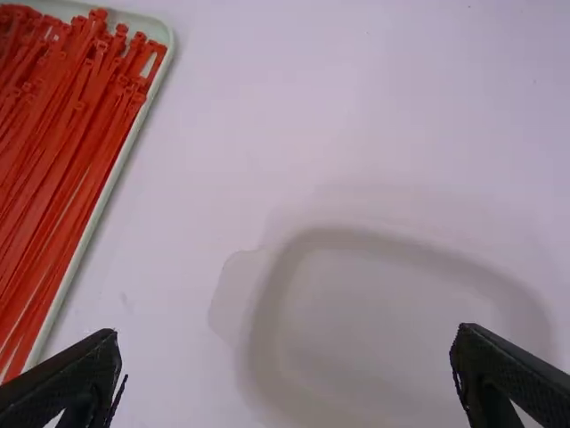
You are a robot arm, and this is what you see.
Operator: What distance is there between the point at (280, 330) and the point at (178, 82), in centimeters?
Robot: 23.7 centimeters.
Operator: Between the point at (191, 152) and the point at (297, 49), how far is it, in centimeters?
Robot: 13.6 centimeters.
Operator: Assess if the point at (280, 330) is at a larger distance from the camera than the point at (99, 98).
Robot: No.
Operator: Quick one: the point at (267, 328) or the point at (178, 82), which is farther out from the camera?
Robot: The point at (178, 82).
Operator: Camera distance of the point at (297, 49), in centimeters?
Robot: 31.9 centimeters.
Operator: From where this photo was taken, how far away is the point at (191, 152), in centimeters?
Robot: 30.2 centimeters.
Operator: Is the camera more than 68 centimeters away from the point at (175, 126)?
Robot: No.
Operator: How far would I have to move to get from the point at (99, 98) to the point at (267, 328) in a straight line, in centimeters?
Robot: 25.0 centimeters.
